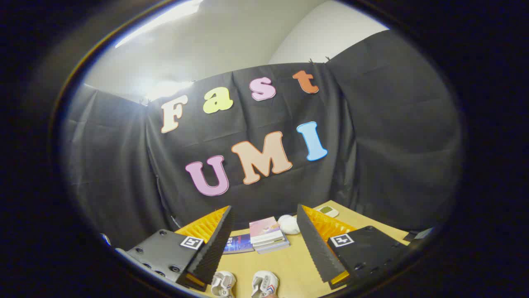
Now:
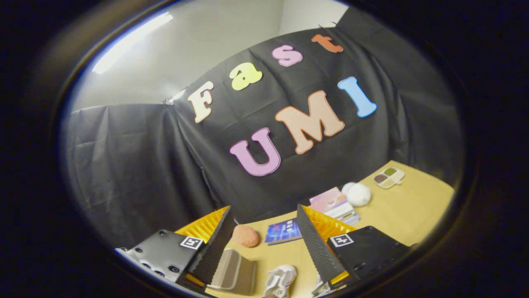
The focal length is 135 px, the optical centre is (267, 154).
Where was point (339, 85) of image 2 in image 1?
[298, 128]
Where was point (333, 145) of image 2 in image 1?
[279, 181]
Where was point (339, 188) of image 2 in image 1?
[276, 218]
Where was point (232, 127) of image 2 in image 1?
[192, 147]
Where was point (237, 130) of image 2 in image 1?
[196, 151]
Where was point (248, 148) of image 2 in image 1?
[202, 170]
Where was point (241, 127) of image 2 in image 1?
[200, 149]
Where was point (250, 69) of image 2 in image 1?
[224, 95]
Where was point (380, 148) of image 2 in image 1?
[322, 188]
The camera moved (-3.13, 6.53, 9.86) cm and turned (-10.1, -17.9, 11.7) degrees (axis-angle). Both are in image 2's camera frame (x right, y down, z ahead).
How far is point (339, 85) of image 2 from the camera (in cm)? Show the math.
Match in image 1: (298, 128)
Lens distortion: too large to triangulate
Depth ≈ 65.5 cm
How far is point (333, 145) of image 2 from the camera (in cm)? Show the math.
Match in image 1: (279, 181)
Lens distortion: small
With the camera's turn undone = (279, 181) rotated by (10.1, 17.9, -11.7) degrees = (327, 150)
Disparity in x = 327 − 333 = -6 px, too small to triangulate
Depth ≈ 74.5 cm
